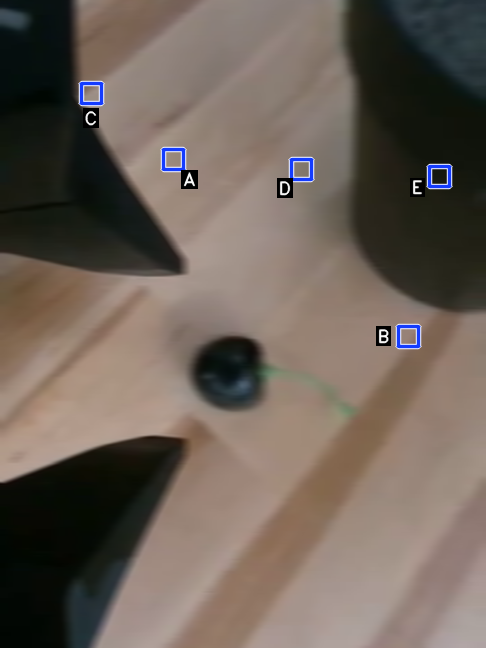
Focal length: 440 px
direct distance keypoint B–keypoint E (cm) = 8.2
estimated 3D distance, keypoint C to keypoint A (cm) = 5.5
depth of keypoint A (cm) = 18.6
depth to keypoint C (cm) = 19.8
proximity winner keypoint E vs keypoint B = keypoint E
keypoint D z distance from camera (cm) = 18.3
